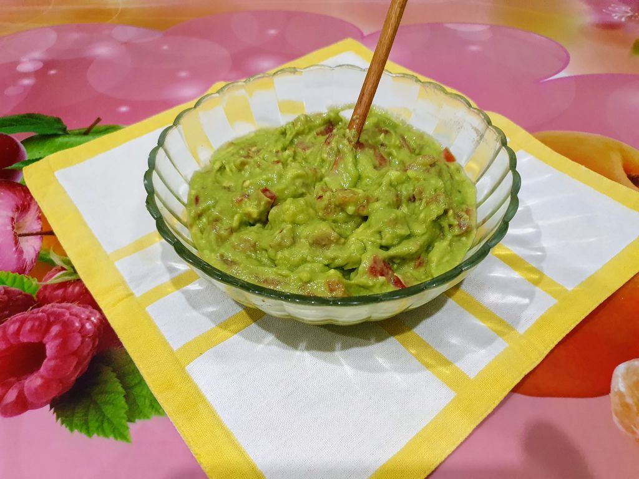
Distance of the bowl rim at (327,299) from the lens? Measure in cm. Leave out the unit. 28.6
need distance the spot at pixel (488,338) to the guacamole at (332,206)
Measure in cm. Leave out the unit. 11.1
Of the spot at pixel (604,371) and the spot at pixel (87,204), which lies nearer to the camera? spot at pixel (604,371)
